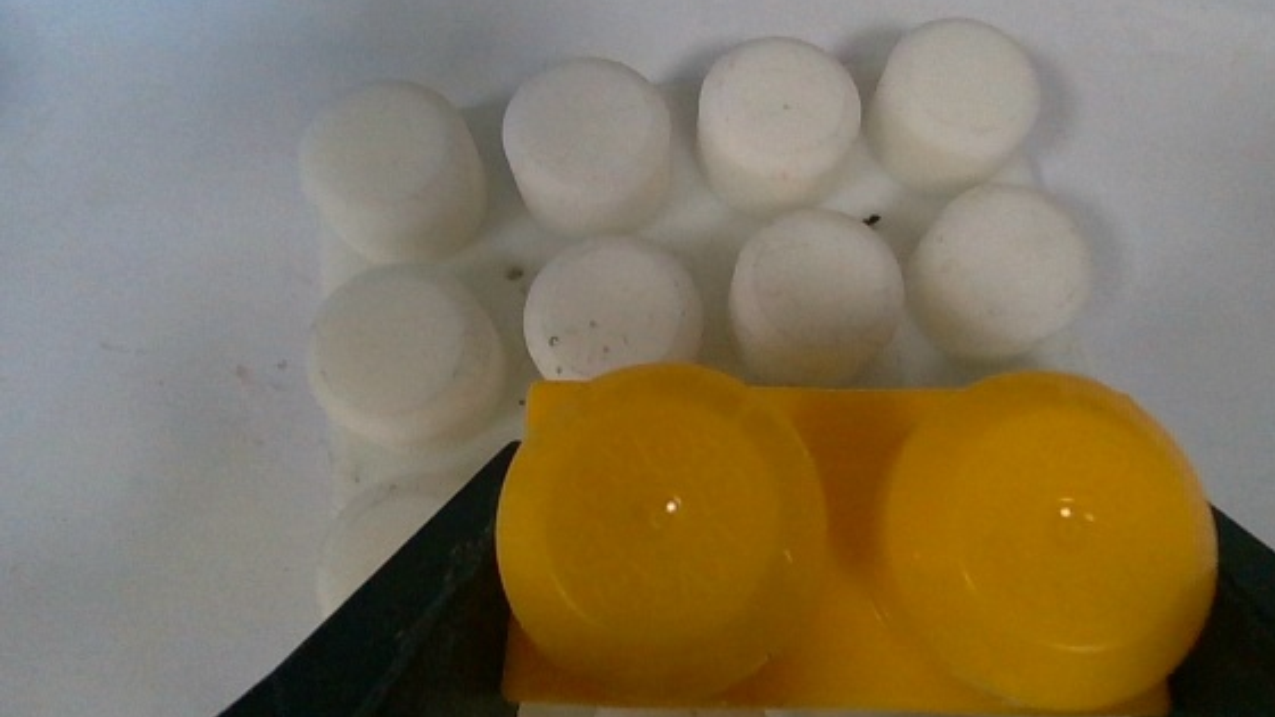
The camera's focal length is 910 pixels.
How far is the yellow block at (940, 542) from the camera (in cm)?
7.3
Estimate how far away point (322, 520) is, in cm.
14.3
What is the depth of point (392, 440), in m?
0.13
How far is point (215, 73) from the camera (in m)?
0.17
